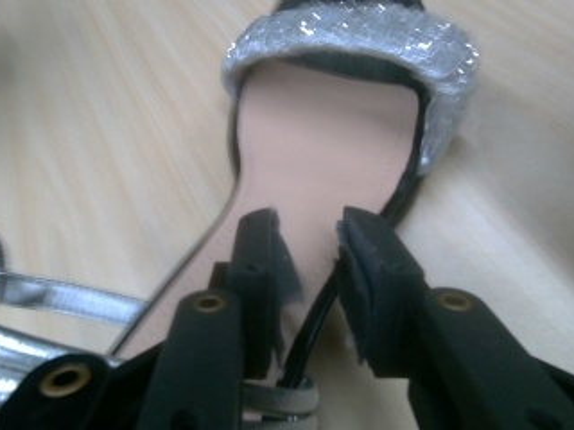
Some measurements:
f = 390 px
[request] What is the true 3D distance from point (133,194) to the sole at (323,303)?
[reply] 12 cm
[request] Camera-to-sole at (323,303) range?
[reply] 12 cm
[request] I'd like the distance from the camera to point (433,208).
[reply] 15 cm
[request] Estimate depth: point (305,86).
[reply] 18 cm
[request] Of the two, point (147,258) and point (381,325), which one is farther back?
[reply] point (147,258)
